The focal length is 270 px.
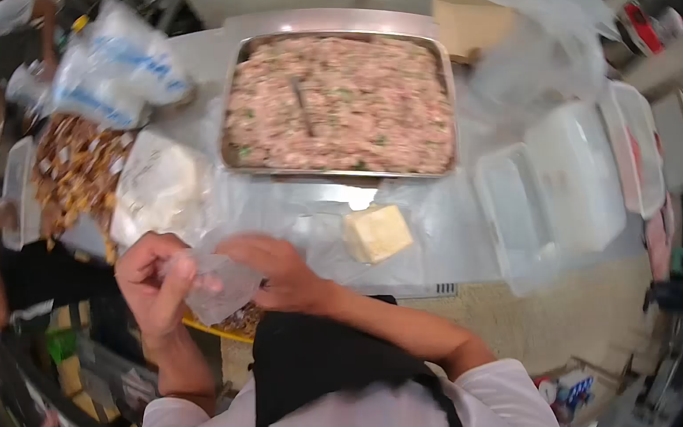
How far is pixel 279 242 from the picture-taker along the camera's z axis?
0.29m

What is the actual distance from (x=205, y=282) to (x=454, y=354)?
307 millimetres

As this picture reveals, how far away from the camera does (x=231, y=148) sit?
515 millimetres

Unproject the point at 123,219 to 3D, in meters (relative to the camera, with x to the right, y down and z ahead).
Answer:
(-0.480, 0.023, 0.459)

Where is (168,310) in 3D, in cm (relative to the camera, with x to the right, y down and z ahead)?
(-13.5, 8.0, 17.3)

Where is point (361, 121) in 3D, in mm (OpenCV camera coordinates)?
(39, -170, 486)

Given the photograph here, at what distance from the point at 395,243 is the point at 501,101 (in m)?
0.44

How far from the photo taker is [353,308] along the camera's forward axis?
31.7cm

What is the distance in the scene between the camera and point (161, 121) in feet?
2.13

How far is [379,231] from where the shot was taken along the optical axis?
470mm

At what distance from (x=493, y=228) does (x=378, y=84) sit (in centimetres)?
39.5

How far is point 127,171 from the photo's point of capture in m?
0.47

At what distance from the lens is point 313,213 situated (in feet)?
1.78

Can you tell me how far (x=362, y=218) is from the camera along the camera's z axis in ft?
1.58

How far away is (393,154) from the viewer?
467 mm
